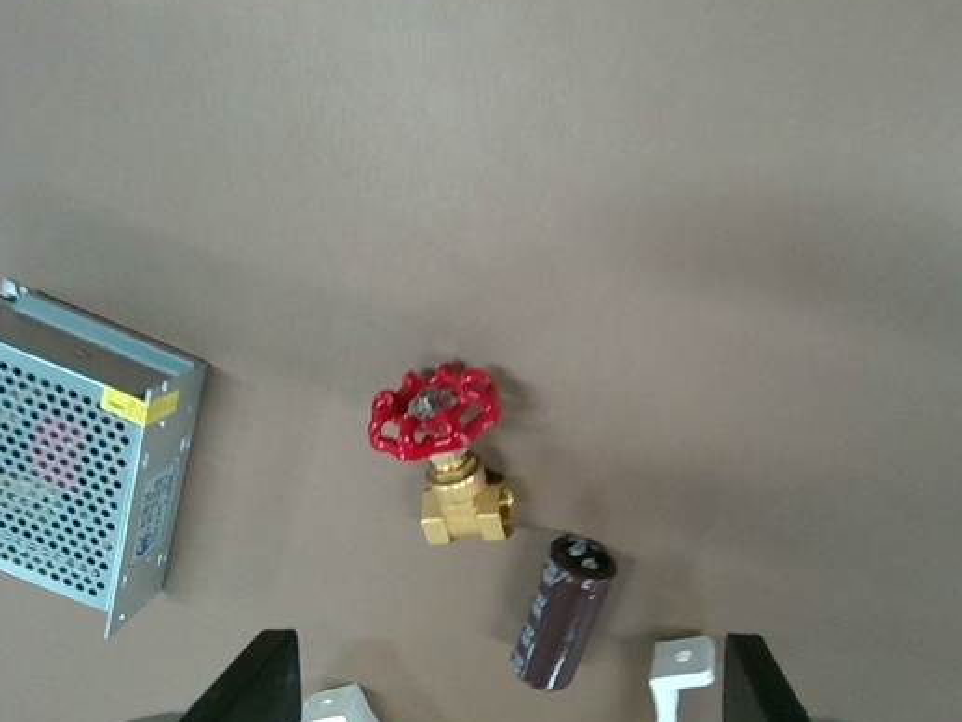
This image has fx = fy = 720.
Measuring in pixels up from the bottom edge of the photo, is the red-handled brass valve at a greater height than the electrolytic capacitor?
Yes.

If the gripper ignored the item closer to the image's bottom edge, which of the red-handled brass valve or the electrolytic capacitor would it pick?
The red-handled brass valve.

